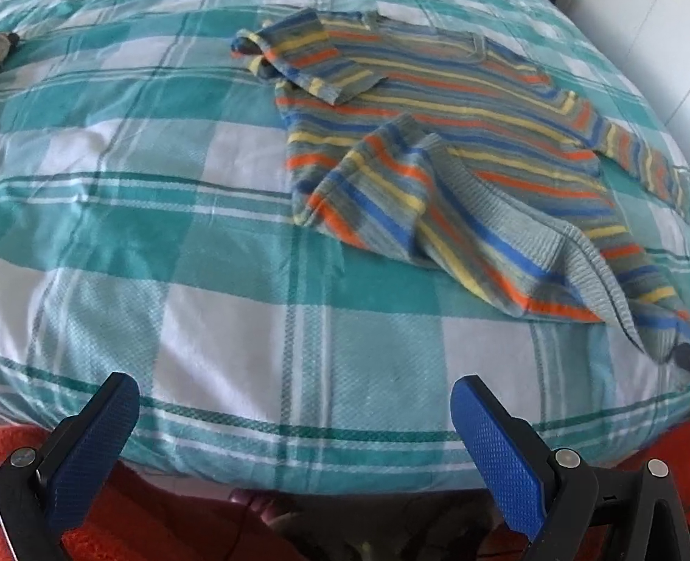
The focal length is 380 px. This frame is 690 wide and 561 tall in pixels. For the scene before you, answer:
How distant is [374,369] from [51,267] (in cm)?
21.9

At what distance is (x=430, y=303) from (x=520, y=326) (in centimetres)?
6.9

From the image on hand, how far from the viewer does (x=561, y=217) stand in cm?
28.7

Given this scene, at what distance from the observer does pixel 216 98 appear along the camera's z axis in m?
0.288

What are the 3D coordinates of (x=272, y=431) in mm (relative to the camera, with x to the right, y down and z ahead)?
(-37, 81, 188)

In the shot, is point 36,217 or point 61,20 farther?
point 61,20

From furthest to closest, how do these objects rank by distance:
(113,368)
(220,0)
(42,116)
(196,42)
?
(220,0)
(196,42)
(42,116)
(113,368)

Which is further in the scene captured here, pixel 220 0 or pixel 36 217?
pixel 220 0

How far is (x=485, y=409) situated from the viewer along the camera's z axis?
93mm

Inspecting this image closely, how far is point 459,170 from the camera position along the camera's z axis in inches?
11.26

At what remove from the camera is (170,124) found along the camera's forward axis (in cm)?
26.4

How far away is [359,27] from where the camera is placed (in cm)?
38.1

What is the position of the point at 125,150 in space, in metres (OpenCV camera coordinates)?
(-0.169, -0.102, 0.244)

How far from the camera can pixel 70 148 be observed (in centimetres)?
23.8

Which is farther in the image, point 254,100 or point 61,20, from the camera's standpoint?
point 61,20

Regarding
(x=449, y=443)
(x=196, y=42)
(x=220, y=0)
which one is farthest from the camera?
(x=220, y=0)

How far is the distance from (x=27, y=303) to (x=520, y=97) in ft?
1.667

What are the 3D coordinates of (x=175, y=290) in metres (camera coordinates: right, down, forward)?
(-0.100, 0.007, 0.206)

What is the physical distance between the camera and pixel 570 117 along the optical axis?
0.382 meters

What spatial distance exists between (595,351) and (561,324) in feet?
0.129

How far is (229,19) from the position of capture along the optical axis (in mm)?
355

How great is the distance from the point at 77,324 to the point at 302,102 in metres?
0.249

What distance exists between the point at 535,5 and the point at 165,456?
3.490 ft
